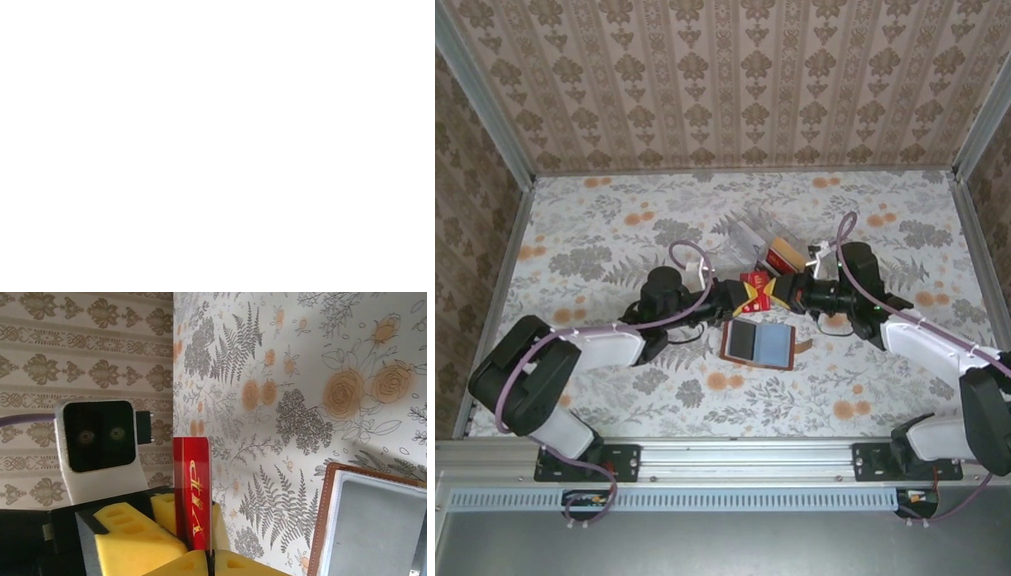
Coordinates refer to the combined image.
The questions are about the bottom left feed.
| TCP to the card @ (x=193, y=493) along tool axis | 0.4 inches |
